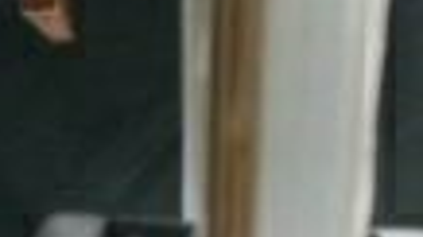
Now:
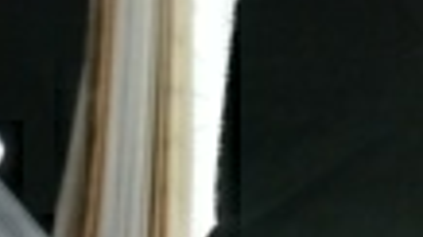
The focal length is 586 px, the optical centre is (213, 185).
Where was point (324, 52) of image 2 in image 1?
[154, 33]
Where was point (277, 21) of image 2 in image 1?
[109, 14]
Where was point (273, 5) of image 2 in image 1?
[102, 2]
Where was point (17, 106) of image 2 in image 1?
out of view
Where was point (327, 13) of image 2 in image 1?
[149, 1]
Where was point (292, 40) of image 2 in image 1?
[126, 28]
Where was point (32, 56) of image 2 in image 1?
out of view
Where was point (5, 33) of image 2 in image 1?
out of view
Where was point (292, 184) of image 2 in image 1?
[156, 146]
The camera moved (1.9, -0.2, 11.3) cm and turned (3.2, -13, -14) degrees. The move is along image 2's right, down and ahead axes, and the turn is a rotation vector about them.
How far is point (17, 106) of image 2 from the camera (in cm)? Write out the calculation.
Match in image 1: out of view, so can't triangulate
Estimated depth ≈ 55.4 cm
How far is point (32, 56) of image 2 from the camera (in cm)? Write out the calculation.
Match in image 1: out of view, so can't triangulate
Estimated depth ≈ 53.0 cm
